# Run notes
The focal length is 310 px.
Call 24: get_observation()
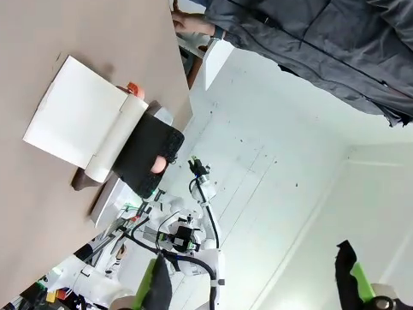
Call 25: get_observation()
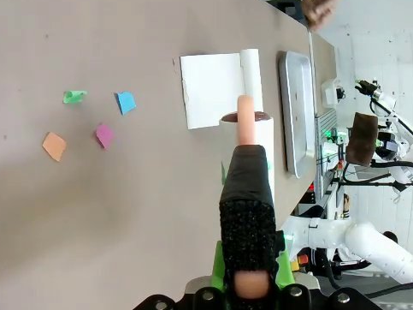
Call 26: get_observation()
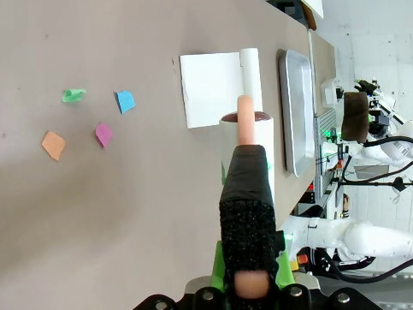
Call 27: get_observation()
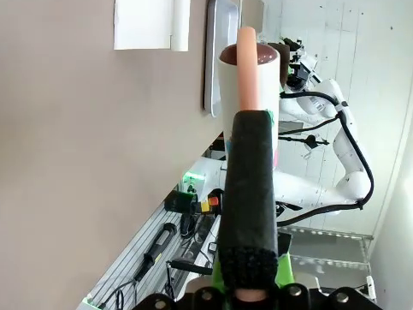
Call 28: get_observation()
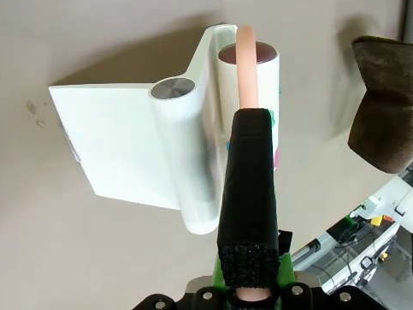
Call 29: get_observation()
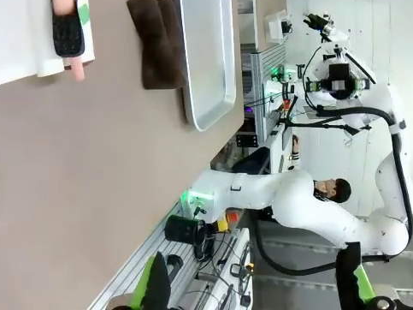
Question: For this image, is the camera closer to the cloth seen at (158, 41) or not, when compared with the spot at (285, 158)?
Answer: yes

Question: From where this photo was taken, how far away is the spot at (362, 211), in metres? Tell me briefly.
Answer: Estimated at 3.861 m.

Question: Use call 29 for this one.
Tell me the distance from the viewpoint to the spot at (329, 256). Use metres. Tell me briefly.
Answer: Around 3.345 m.

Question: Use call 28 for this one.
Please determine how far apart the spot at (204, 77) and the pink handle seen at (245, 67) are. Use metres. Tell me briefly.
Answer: I get 0.026 m.

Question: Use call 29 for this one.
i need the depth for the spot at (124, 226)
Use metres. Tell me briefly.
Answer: It's about 0.490 m away.

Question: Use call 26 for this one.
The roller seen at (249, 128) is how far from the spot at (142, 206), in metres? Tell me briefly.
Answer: roughly 0.209 m

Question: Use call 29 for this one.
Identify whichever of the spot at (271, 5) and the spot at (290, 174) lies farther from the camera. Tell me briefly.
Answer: I think the spot at (271, 5).

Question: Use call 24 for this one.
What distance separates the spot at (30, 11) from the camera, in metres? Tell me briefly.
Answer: 0.201 m, roughly.

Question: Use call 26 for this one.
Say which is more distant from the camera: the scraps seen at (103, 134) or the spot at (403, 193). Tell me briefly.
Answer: The more distant is the spot at (403, 193).

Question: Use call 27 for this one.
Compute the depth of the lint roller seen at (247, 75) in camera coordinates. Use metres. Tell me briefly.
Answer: About 0.176 m.

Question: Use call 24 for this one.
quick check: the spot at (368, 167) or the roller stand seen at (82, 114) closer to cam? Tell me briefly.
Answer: I'd say the roller stand seen at (82, 114).

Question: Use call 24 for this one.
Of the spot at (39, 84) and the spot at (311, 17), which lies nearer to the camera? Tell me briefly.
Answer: The spot at (39, 84) sits closer.

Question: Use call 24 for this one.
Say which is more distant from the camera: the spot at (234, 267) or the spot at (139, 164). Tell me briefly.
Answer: The spot at (234, 267), I'd say.

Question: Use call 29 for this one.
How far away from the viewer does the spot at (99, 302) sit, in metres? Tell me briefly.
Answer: Around 0.617 m.

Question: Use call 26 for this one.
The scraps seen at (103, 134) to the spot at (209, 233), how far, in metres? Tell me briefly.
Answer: It's about 0.261 m.

